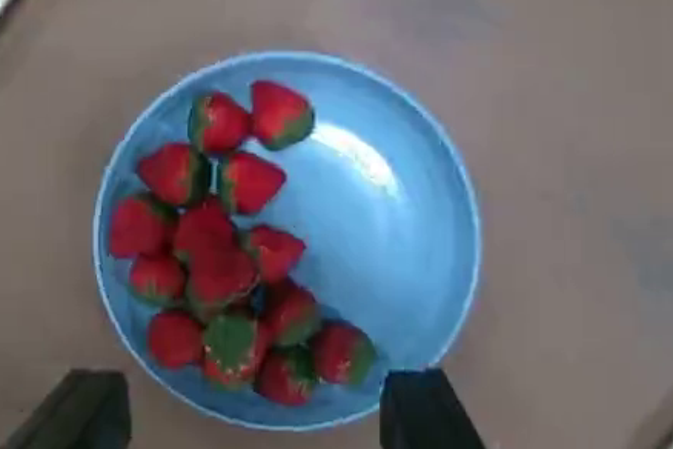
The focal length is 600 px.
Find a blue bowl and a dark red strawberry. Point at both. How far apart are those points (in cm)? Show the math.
Blue bowl: pixel (377, 197), depth: about 31.9 cm
Dark red strawberry: pixel (175, 171), depth: about 29.4 cm
Difference in the image plane: about 10.3 cm
Depth difference = 31.9 - 29.4 = 2.5 cm
Total distance = sqrt(difference in the image plane^2 + depth difference^2) = sqrt(10.3^2 + 2.5^2) = 10.6 cm
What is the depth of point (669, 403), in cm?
33.7
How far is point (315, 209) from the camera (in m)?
0.321
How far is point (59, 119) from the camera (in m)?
0.321
